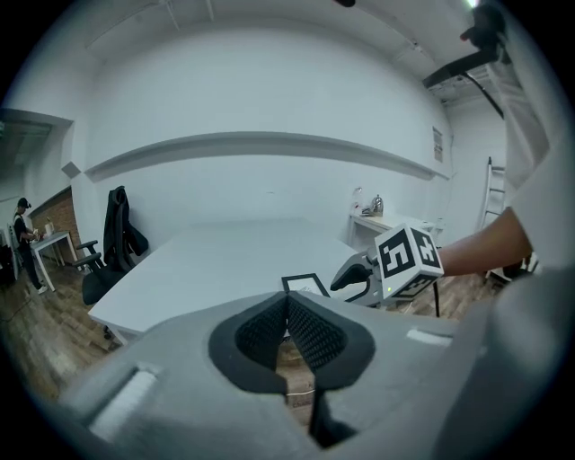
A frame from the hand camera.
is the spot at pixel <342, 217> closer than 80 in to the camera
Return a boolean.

True

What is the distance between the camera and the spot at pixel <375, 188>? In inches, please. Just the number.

55.1

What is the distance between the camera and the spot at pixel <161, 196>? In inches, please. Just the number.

40.5

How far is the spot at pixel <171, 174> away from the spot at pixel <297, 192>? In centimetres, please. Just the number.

123.1

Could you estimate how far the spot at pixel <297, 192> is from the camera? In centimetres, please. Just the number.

126.7

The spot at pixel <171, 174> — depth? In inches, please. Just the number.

39.3

